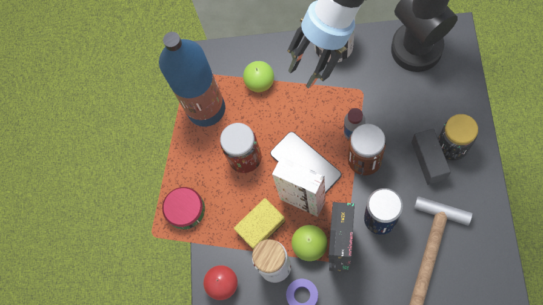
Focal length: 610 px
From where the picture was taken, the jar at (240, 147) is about 1.20 m away.
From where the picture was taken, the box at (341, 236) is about 1.06 m away.
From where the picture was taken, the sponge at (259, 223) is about 1.23 m away.
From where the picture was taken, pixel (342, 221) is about 1.06 m away.
